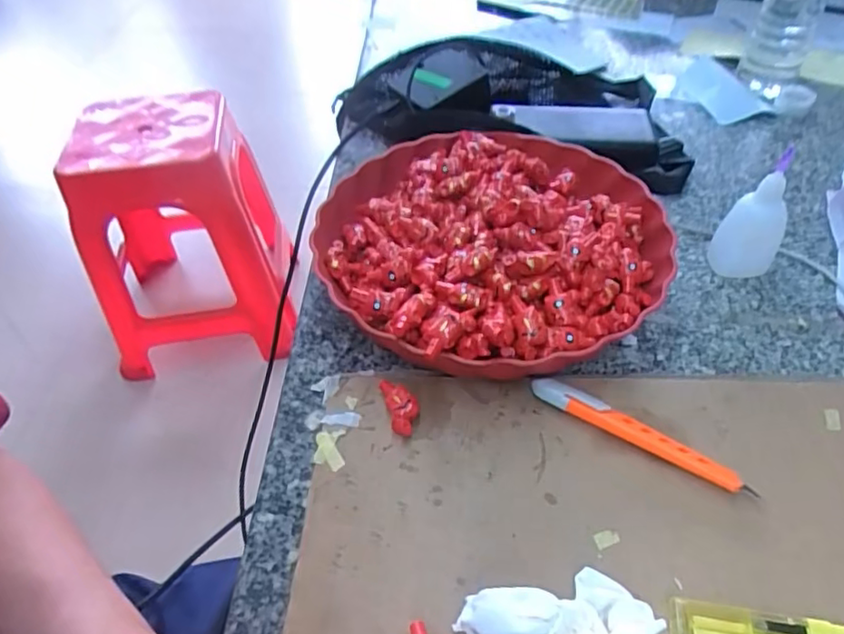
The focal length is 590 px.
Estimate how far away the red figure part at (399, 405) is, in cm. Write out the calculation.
Edges: (389, 380), (406, 437)
True size ≈ 3.6 cm
Apparent size = √((406 − 389)² + (437 − 380)²) = 59 px
Distance = focal length × true size ÷ apparent size = 590 × 3.6 ÷ 59 = 36.0 cm
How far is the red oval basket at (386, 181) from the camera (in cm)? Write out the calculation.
Edges: (309, 245), (677, 245)
True size ≈ 26.5 cm
Apparent size = 677 − 309 = 368 px
Distance = focal length × true size ÷ apparent size = 590 × 26.5 ÷ 368 = 42.5 cm
